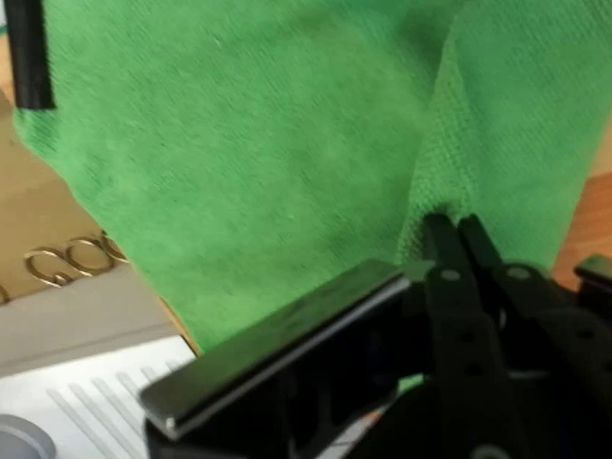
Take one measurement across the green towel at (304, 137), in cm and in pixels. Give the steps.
Physical size ≈ 24.1 cm
Edge pixels: (21, 137), (598, 137)
Size in pixels = 598 − 21 = 577 px
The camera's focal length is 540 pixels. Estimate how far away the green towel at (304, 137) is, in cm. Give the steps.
Distance = focal length × physical size / size in pixels = 540 × 24.1 / 577 = 22.6 cm
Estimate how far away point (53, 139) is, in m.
0.244
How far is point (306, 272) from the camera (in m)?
0.260
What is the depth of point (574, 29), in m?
0.180
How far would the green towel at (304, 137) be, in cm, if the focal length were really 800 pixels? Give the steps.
Distance = focal length × physical size / size in pixels = 800 × 24.1 / 577 = 33.4 cm
